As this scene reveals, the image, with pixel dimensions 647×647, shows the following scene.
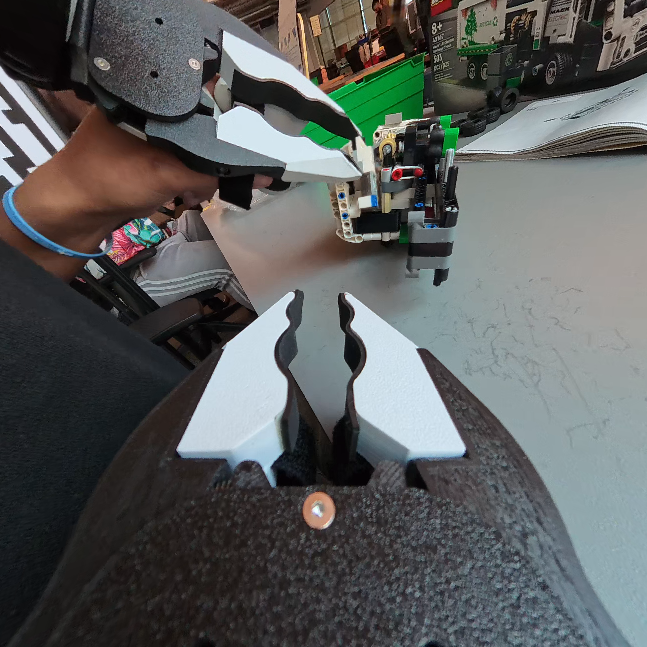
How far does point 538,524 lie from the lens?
0.05 meters

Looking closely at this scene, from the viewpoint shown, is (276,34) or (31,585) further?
(276,34)

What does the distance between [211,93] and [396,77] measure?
0.48 m

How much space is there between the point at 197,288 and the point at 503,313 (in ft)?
3.51

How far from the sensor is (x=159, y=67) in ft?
0.44

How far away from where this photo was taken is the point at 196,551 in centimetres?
4.5

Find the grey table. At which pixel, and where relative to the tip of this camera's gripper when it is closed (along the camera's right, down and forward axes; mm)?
(525, 350), offset (108, 29, -9)

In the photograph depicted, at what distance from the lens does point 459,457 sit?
6.2 cm

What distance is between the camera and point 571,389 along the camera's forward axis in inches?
4.86

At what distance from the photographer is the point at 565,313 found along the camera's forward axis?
0.493 ft

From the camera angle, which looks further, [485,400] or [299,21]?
[299,21]

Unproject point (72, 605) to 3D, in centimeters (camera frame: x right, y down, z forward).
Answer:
(-3.9, 4.4, 4.2)

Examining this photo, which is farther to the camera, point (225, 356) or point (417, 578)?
point (225, 356)

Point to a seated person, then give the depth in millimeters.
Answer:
[182,259], 973 millimeters

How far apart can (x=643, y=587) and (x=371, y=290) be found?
188mm

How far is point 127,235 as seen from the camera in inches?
34.22

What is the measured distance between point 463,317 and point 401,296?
49 mm

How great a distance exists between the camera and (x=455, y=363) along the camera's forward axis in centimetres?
15.3

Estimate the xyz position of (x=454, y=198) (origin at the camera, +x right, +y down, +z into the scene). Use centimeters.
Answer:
(6.9, -6.6, 14.4)
